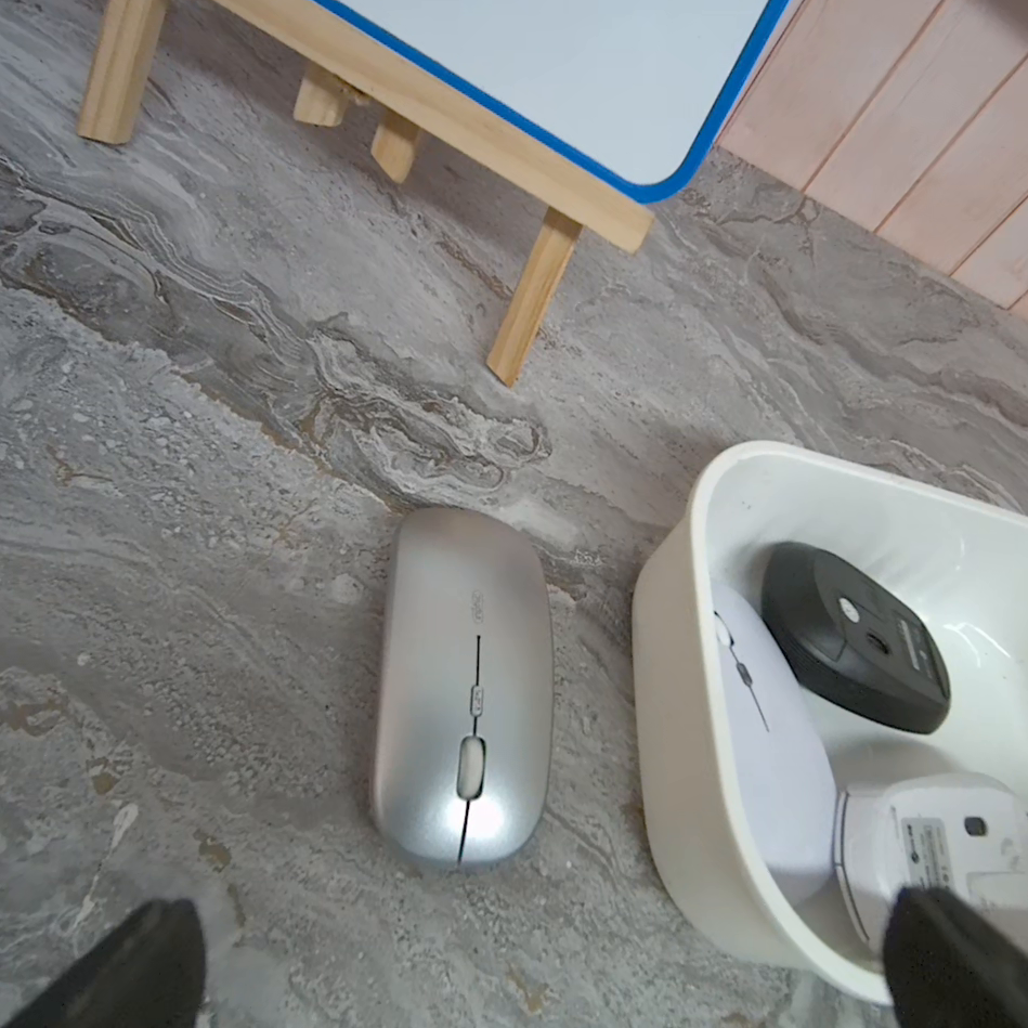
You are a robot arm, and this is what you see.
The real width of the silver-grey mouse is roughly 0.053 m.
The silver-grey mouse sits 0.217 m from the camera.
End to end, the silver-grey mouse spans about 0.106 m.
